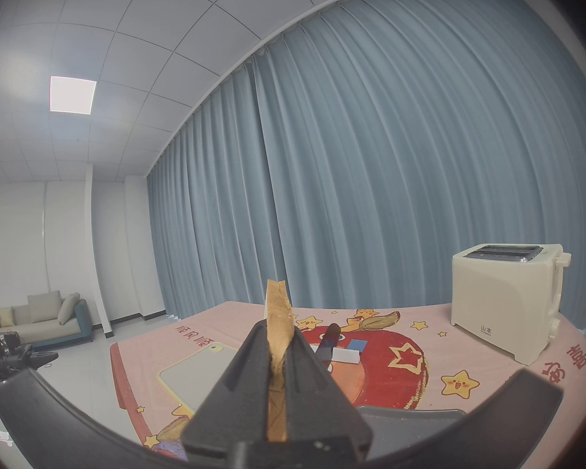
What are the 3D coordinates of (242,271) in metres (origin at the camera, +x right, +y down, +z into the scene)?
(-0.432, 0.322, 1.489)

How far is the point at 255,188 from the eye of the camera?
134.6 cm

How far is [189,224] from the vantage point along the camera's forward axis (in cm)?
195.7

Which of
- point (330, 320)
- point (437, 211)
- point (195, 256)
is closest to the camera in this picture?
point (330, 320)

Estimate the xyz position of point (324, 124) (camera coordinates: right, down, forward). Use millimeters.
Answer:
(209, -697, 1026)

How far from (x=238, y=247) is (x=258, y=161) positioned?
73.1 cm

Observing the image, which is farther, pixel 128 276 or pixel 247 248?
pixel 128 276

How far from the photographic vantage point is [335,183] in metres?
1.03

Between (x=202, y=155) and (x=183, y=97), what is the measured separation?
0.86 meters

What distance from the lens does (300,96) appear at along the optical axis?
42.98 inches

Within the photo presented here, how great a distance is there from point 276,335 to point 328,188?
1059 millimetres

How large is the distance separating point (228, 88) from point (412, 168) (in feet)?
6.28

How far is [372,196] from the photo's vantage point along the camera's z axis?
0.92m

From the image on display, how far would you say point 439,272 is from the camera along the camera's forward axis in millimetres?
773

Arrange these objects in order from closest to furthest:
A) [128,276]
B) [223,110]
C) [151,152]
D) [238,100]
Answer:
[238,100], [223,110], [151,152], [128,276]

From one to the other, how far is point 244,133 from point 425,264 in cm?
163.5

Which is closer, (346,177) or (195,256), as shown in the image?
(346,177)

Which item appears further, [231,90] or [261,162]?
[231,90]

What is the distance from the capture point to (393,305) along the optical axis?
90.0 centimetres

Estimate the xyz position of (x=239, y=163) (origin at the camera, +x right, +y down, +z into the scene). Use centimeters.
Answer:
(-45.7, -62.2, 144.1)

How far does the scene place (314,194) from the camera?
1137 mm

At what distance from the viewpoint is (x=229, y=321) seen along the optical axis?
0.61 meters

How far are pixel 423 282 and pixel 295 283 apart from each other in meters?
0.78
